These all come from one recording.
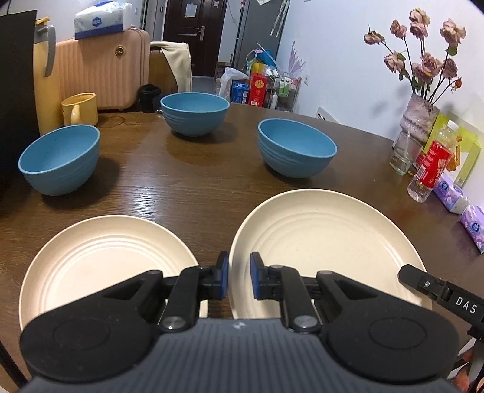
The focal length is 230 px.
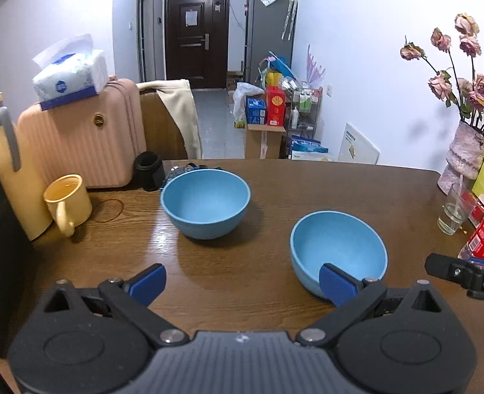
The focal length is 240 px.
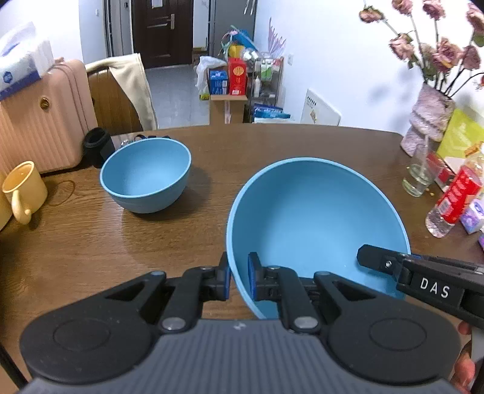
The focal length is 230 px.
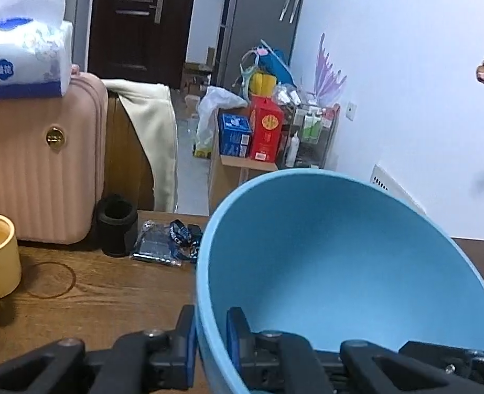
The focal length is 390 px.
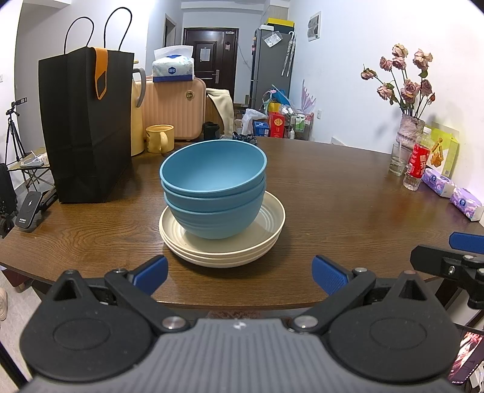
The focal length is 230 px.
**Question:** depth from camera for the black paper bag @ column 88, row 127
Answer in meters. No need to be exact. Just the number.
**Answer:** 0.35

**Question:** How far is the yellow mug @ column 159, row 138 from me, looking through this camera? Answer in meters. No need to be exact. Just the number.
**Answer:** 0.67

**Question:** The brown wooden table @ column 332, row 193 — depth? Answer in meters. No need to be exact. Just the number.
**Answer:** 0.55

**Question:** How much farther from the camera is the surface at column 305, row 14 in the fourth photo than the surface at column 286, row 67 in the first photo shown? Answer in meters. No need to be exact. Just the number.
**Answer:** 0.50

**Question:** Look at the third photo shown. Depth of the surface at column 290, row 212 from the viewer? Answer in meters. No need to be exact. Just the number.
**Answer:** 0.21

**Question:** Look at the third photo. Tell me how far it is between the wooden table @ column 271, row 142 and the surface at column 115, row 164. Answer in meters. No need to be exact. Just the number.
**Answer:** 0.35

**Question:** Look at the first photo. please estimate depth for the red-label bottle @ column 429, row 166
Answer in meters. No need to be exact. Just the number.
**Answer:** 0.40

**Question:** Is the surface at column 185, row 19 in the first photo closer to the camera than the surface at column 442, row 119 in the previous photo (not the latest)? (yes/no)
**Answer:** no

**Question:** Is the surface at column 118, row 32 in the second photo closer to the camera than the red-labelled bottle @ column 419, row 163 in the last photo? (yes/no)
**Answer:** no

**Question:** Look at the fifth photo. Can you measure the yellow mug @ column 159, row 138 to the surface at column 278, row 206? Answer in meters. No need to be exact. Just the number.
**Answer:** 0.48

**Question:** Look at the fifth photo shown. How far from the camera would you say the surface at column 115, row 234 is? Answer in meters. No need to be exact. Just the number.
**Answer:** 0.35

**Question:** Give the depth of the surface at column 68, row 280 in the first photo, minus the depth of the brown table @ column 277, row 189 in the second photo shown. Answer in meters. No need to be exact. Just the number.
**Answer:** -0.36

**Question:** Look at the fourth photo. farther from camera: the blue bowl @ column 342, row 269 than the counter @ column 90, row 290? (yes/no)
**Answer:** no

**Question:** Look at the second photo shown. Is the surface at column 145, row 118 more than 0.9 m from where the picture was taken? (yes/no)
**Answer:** no

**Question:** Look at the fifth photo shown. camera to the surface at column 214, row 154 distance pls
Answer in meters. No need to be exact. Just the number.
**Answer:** 0.38

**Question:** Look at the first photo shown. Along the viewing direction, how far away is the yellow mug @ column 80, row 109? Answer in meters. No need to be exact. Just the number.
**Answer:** 0.40

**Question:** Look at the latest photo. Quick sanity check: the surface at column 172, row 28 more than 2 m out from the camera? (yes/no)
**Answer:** yes

